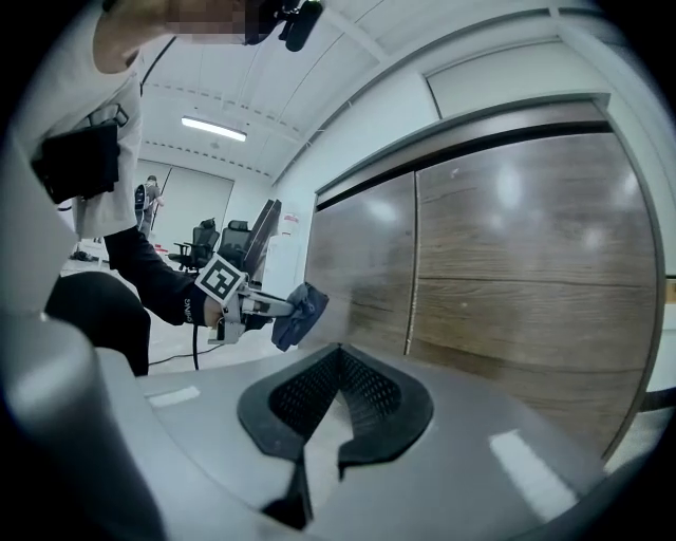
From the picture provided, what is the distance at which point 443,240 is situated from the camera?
8.42 inches

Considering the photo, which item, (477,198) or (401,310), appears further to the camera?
(401,310)

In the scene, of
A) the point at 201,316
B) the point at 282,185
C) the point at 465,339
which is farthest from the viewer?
the point at 282,185

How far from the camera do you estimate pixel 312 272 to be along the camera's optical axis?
0.50 m

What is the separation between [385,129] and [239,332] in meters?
1.59

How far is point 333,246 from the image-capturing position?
42.9 cm

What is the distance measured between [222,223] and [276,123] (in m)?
2.40

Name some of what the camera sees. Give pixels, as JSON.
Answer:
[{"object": "ceiling strip light", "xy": [212, 128]}]

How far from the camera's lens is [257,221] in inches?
95.83

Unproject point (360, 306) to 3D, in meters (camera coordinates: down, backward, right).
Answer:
(0.088, -0.327, 0.038)

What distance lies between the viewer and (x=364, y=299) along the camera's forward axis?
32.1 cm

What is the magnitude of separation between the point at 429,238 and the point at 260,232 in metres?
2.73

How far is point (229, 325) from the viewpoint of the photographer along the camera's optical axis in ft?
0.79

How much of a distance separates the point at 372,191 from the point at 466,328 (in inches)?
12.67

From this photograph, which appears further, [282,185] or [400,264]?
[282,185]

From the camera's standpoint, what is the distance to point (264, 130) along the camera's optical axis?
207.3 centimetres

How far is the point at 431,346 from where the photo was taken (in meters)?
0.20

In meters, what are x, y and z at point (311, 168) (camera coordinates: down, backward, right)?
(-1.386, -2.044, -0.450)
